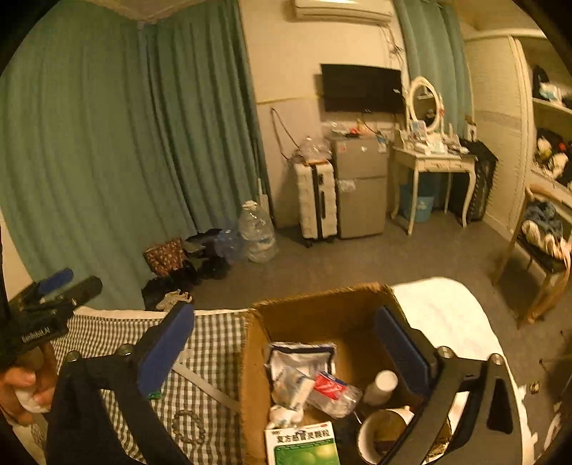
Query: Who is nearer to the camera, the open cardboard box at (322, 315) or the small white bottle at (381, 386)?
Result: The small white bottle
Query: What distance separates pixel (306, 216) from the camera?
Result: 1607 mm
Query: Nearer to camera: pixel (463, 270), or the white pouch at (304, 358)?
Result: The white pouch at (304, 358)
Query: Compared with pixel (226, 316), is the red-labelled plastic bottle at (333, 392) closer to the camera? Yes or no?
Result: Yes
